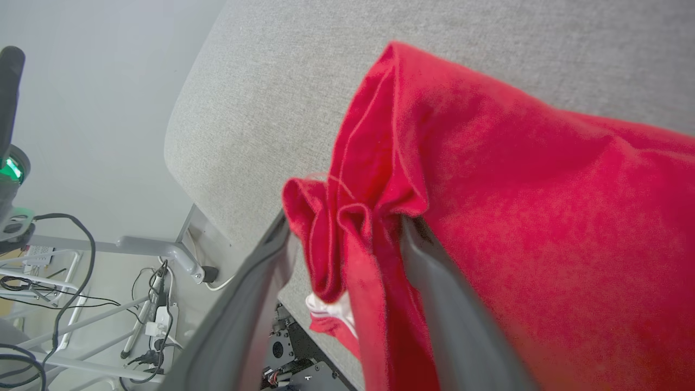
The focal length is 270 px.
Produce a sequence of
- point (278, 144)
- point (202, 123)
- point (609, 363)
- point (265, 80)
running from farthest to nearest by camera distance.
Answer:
1. point (202, 123)
2. point (265, 80)
3. point (278, 144)
4. point (609, 363)

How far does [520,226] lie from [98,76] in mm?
735

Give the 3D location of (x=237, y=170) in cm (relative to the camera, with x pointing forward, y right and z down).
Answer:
(28.1, -11.5, -2.3)

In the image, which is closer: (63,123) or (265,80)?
(265,80)

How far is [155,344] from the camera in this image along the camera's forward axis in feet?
3.13

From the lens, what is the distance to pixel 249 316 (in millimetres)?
66

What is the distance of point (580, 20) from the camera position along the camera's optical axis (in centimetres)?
12.5

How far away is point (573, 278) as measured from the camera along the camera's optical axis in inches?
4.04

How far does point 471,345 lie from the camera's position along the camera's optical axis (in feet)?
0.20

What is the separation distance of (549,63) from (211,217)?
33.1 cm

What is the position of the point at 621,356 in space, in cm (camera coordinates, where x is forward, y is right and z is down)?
(9.3, 10.4, 6.2)

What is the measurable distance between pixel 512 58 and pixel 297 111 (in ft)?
0.53

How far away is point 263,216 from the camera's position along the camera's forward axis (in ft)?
0.80

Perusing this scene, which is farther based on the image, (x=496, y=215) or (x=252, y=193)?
(x=252, y=193)

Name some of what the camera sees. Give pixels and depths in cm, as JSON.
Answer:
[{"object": "white power strip", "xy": [161, 322], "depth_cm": 94.9}]

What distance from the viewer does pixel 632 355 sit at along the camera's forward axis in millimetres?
92

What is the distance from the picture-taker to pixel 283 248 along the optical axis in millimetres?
85

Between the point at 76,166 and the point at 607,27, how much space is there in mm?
913
